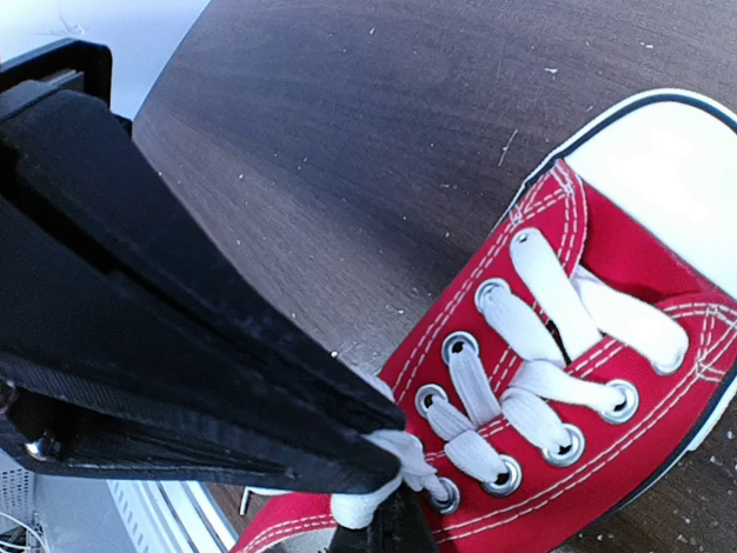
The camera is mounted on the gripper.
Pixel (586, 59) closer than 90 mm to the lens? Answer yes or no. No
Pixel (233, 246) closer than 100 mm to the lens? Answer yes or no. No
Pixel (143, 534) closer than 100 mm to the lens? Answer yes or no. No
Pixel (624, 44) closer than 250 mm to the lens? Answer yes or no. Yes
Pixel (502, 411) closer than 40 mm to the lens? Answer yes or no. No
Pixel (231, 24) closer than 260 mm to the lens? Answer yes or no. No
